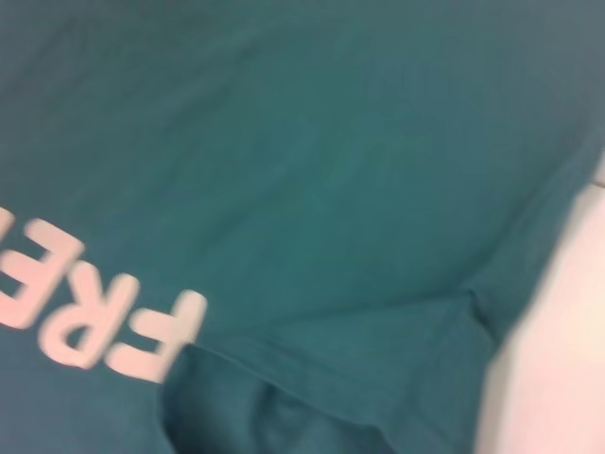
From the surface at 127,254 to the surface at 347,169 it is 128 millimeters.
Going straight from the surface at 218,407 to the surface at 376,175 covers 149 millimeters.
In camera coordinates, the surface at 376,175 has a depth of 323 millimeters.
From where the picture was taken, the surface at 347,169 is about 324 millimeters away.
Measured from the camera, the closer of the surface at 218,407 and the surface at 226,39 is the surface at 218,407.
Measured from the camera, the closer of the surface at 186,29 and the surface at 127,254 is the surface at 127,254.
